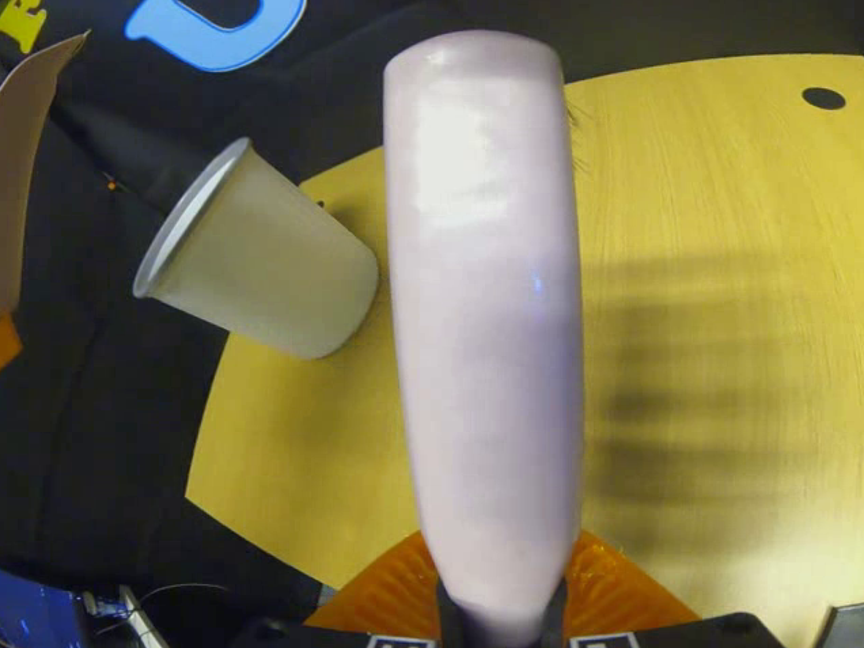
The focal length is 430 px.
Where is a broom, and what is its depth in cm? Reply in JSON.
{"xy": [485, 309], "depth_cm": 7.6}
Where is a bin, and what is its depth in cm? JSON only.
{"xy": [253, 253], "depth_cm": 37.2}
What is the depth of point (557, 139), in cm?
7.6
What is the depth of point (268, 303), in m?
0.412
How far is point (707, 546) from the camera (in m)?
0.220
